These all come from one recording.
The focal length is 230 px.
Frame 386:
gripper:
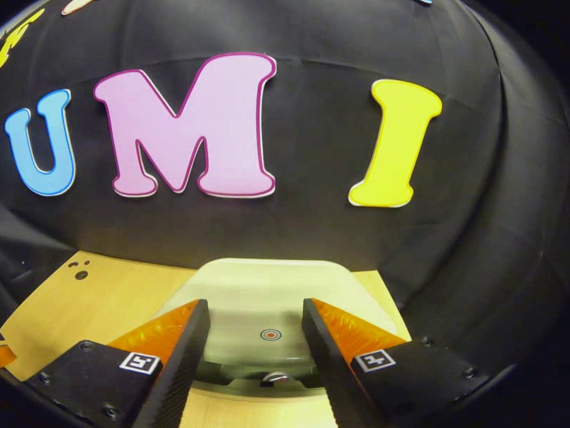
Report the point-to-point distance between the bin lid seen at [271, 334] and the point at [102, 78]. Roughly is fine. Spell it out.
Twenty-one inches
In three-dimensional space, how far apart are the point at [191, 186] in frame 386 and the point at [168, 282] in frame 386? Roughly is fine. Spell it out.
Fifteen inches
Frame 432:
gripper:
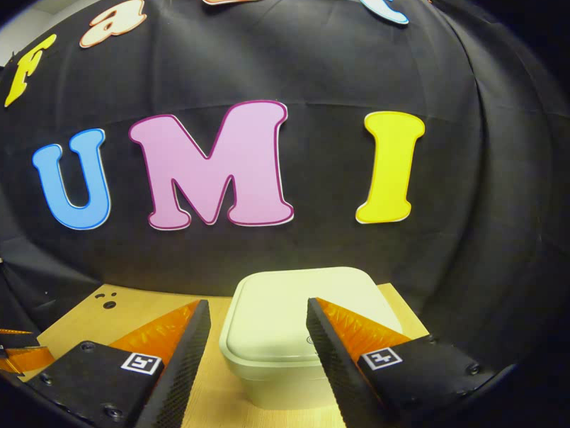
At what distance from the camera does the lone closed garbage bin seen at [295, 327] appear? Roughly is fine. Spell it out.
Nine inches
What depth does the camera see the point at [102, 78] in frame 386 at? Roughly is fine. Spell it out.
Ten inches
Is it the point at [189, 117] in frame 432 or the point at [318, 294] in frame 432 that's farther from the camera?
The point at [189, 117] in frame 432
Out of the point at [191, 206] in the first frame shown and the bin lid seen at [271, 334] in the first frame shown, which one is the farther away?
The point at [191, 206] in the first frame shown
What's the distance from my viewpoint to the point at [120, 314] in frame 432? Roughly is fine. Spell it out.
Twenty-one inches
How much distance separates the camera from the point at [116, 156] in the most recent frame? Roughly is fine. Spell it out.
Sixteen inches
